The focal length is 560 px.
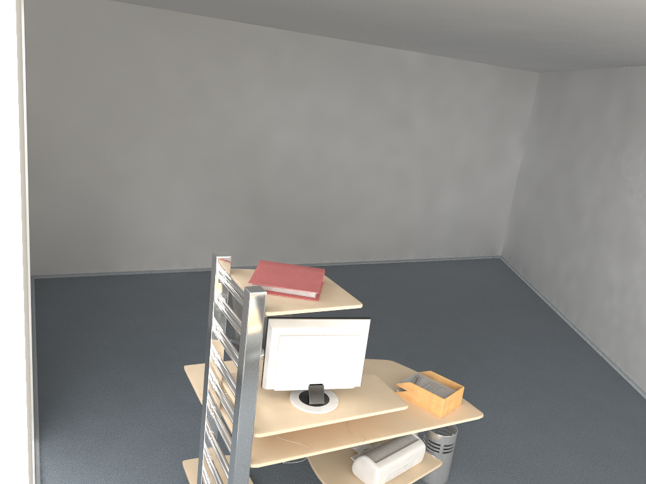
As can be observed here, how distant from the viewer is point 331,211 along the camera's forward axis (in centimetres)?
766

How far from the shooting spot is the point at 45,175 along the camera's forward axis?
5.93 meters

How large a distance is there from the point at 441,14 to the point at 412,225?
4609 millimetres

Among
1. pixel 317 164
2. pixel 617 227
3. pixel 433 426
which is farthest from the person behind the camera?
pixel 317 164

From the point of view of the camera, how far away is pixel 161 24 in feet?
19.8

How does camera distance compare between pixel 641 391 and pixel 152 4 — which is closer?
pixel 641 391

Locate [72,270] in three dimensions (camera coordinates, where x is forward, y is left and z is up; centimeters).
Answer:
(634, 284, -33)

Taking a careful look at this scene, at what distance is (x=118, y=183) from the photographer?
6.30 metres

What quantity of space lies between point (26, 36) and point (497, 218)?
698 centimetres

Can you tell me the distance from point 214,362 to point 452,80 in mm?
6347

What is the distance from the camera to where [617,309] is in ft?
19.0

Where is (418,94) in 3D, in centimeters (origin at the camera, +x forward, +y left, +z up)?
(773, -132, 205)

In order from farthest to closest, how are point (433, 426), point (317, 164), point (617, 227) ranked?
point (317, 164) → point (617, 227) → point (433, 426)

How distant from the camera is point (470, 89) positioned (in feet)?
26.6

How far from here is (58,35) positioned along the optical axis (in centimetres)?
562

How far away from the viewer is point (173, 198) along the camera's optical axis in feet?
21.7

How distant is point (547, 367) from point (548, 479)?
1879 mm

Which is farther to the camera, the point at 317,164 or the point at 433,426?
the point at 317,164

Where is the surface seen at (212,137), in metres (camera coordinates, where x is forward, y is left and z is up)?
(6.62, 1.30, 1.24)

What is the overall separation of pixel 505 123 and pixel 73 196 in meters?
6.20

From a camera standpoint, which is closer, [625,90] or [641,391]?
[641,391]

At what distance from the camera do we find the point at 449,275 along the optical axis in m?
8.06

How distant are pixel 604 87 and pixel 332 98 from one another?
128 inches
